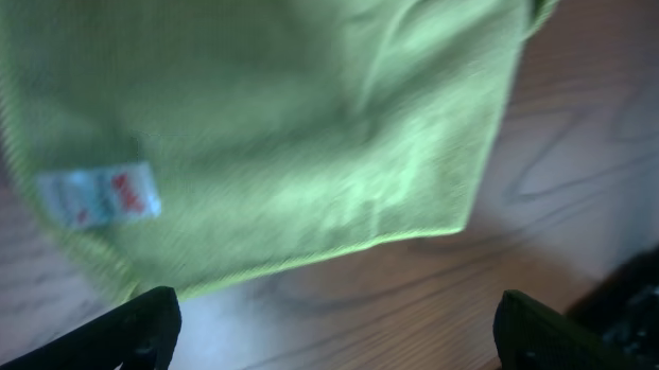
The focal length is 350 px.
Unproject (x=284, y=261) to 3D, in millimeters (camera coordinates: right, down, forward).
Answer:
(-23, 39, 179)

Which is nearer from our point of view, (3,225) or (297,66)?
(3,225)

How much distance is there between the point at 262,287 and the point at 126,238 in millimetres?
68

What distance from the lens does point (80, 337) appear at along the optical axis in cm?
6.5

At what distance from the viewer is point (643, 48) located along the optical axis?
0.305 metres

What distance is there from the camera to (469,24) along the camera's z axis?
193 millimetres

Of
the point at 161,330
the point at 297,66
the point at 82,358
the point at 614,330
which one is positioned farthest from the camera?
the point at 614,330

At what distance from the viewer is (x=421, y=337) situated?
24.0 centimetres

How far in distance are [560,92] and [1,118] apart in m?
0.329

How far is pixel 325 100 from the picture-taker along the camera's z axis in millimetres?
174

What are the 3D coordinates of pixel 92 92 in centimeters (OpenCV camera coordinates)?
(-8.9, -3.5, 13.0)

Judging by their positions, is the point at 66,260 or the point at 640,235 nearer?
the point at 66,260

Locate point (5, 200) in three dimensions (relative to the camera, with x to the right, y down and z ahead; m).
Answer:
(-0.116, 0.006, 0.124)

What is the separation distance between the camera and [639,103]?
320mm

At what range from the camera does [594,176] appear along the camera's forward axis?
30.8 centimetres

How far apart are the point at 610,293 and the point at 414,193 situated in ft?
1.035

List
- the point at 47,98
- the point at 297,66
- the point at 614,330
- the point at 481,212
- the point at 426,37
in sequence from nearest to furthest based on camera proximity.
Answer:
the point at 47,98 → the point at 297,66 → the point at 426,37 → the point at 481,212 → the point at 614,330

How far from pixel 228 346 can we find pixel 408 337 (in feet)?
0.401

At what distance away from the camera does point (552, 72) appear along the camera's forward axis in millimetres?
253

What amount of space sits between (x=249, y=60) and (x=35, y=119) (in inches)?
3.25

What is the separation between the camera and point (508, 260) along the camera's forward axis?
27.1 cm

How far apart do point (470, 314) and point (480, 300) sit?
13 millimetres
